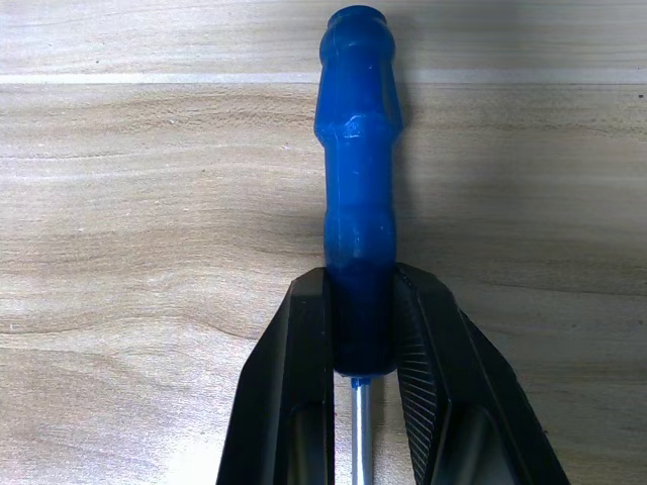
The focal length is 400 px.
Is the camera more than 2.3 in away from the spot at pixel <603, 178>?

yes

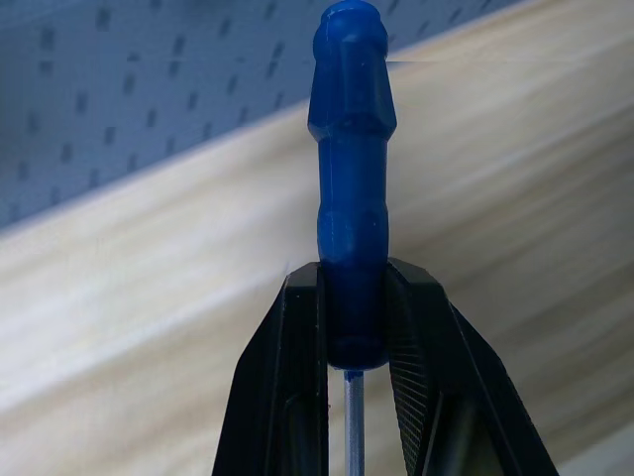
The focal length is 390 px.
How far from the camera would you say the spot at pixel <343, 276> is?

It's roughly 3.6 in from the lens.

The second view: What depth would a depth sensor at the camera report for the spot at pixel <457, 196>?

8.9 in from the camera.

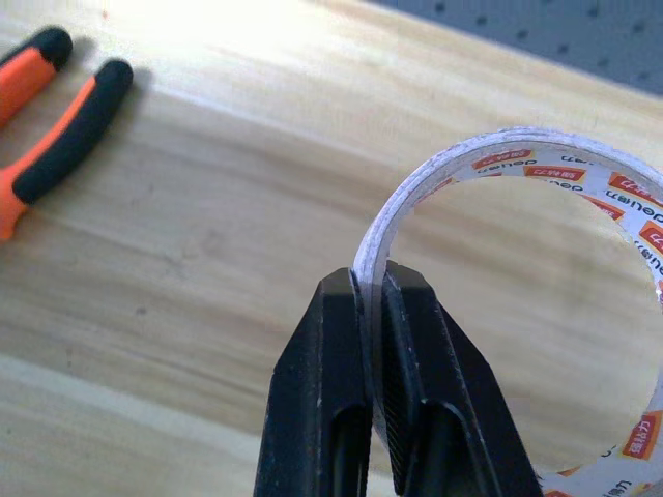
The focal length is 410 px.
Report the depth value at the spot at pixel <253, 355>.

Maybe 6.5 in.

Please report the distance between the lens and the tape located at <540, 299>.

Looks like 6.6 in.

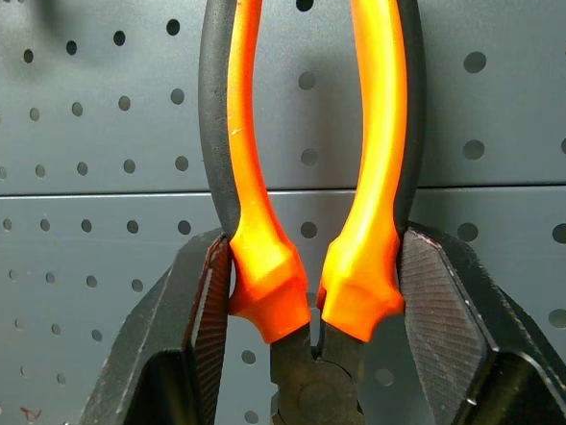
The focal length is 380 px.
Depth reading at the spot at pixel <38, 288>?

Maybe 7.2 in.

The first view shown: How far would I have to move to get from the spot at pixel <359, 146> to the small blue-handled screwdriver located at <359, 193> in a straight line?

Around 0.4 in, point to point.

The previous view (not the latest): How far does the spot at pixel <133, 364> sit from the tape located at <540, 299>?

The distance is about 6.7 in.

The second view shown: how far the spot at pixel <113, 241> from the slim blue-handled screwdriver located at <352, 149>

That's roughly 7.1 in.

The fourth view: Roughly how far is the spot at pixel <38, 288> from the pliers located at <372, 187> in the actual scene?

They're about 7.0 in apart.

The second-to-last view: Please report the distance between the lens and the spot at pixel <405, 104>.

Maybe 7.5 in.

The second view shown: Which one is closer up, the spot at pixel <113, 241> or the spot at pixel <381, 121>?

The spot at pixel <381, 121>.

